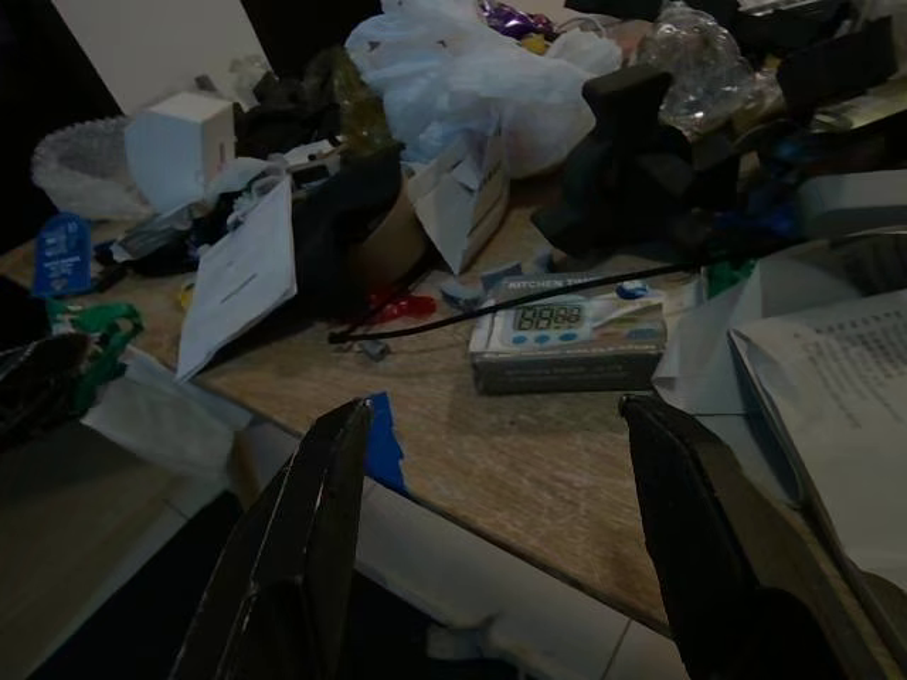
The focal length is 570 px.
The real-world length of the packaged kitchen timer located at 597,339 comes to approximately 8.1 cm.
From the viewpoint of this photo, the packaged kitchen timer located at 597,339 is 22.9 cm away.
